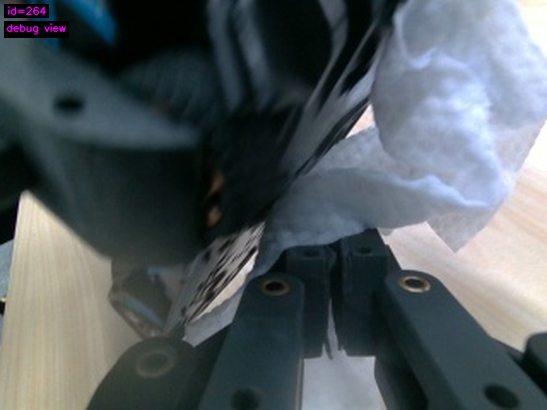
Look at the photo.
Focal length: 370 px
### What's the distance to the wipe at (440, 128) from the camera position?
8.1 centimetres

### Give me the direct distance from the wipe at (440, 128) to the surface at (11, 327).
27.7 centimetres

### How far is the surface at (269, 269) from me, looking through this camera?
8.6 centimetres

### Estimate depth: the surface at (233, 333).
5.7 centimetres

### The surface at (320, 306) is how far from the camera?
7.8 centimetres

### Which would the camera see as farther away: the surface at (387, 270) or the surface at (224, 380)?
the surface at (387, 270)

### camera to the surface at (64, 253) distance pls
28.2 centimetres

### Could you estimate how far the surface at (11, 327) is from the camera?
24.2 centimetres

